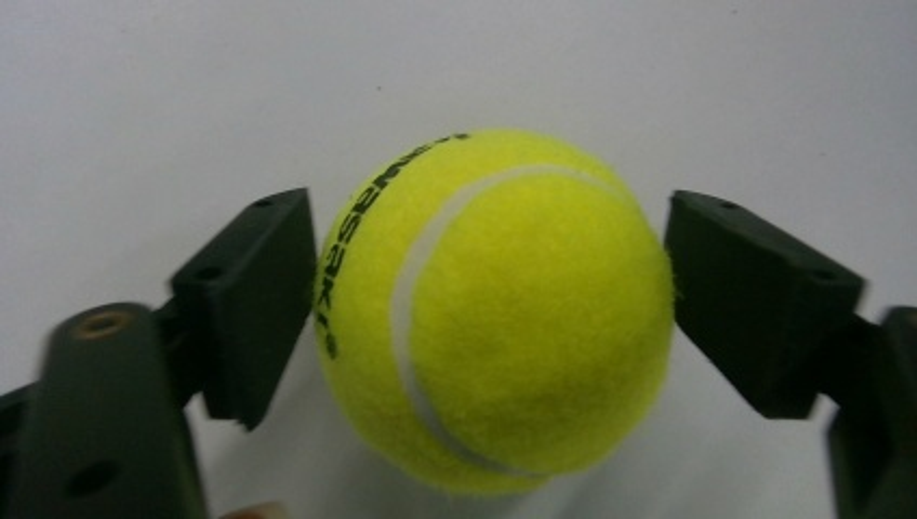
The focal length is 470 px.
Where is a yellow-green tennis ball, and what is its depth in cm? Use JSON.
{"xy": [494, 280], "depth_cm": 5.9}
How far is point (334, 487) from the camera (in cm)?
11.0
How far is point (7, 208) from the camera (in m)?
0.116
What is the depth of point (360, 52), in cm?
13.9
